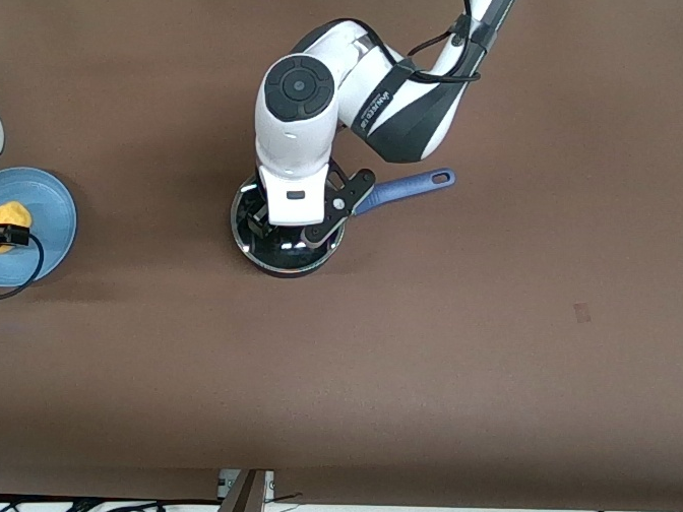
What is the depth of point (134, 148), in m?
1.131
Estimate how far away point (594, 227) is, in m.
1.084
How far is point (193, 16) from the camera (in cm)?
121.4
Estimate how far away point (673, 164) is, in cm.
112.0
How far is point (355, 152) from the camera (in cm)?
112.7
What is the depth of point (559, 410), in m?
0.997
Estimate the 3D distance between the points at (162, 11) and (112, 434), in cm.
72.9
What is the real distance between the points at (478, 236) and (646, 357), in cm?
30.8
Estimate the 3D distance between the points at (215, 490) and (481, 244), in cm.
56.0
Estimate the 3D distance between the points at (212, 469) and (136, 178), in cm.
47.3
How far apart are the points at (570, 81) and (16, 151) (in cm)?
97.2
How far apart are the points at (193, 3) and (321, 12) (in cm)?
23.7
